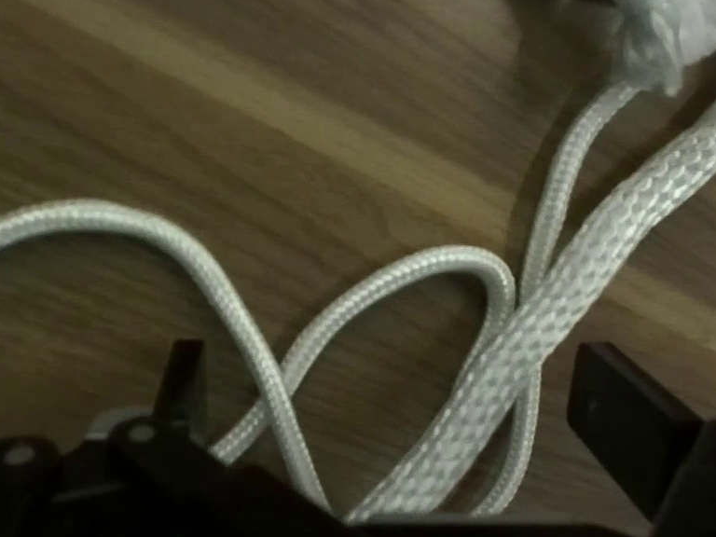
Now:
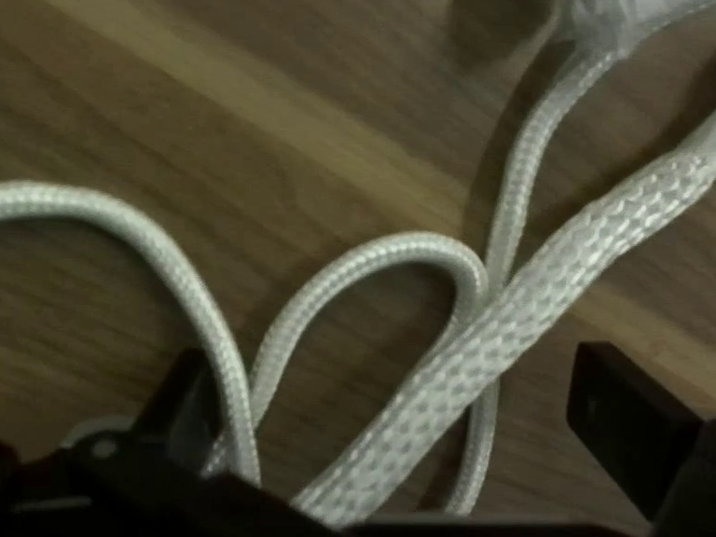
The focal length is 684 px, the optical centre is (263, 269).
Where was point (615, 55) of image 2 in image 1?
[662, 88]
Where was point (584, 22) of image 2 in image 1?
[636, 65]
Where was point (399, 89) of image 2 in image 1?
[473, 127]
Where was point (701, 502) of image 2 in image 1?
on the gripper
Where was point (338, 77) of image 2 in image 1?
[423, 122]
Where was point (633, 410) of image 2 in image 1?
on the gripper
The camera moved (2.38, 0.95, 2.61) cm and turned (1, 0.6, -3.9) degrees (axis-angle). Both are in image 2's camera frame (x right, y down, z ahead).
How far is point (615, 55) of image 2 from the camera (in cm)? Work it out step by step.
Match in image 1: (662, 88)
Lens distortion: small
Without the rotation = (662, 88) rotated by (-1, -0.6, 3.9) degrees = (662, 129)
Shift in y = 129 - 55 = 74 px
Pixels from centre = 129 - 269 = -140 px
Depth = (focal length * move down - pixels from centre * move ahead) / shift = (684 * 0.95 - (-140) * 2.61) / 74 = (649.8 - (-365.4)) / 74 = 1015.2 / 74 = 13.7 cm
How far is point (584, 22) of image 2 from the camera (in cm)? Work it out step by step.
Match in image 1: (636, 65)
Lens distortion: small
Without the rotation = (636, 65) rotated by (-1, -0.6, 3.9) degrees = (637, 104)
Shift in y = 104 - 22 = 82 px
Pixels from centre = 104 - 269 = -165 px
Depth = (focal length * move down - pixels from centre * move ahead) / shift = (684 * 0.95 - (-165) * 2.61) / 82 = (649.8 - (-430.65)) / 82 = 1080.45 / 82 = 13.2 cm
